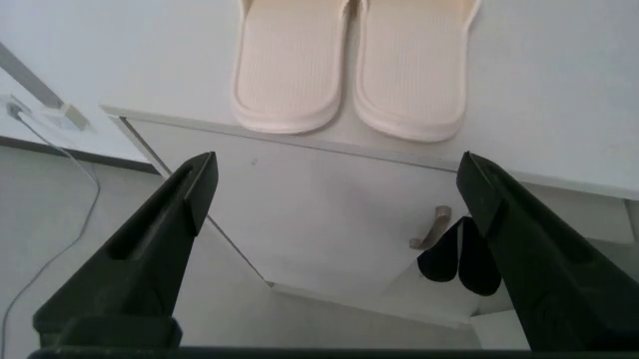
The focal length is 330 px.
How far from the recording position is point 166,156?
1.017ft

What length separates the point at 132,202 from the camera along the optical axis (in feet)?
2.904

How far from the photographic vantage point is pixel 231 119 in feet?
0.781
